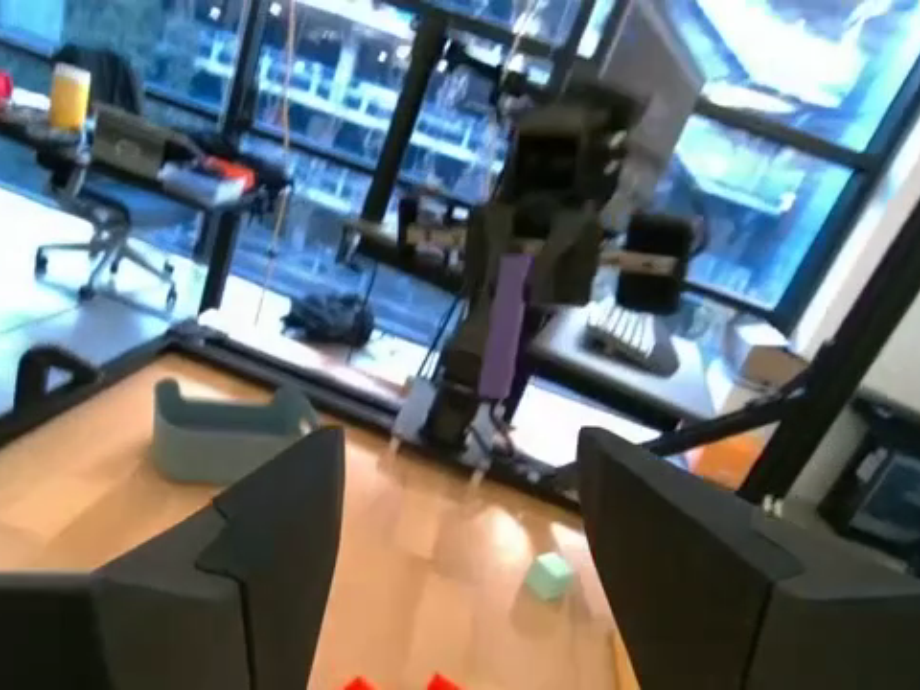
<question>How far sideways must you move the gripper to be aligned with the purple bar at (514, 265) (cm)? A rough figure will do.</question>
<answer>right: 6 cm</answer>
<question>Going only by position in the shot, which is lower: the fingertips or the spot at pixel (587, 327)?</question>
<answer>the fingertips</answer>
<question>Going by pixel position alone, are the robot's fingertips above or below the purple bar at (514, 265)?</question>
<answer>below</answer>
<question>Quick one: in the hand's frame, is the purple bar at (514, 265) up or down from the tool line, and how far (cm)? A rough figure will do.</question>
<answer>down: 3 cm</answer>
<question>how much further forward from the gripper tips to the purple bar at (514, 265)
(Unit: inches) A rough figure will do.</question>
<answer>approximately 11 in</answer>
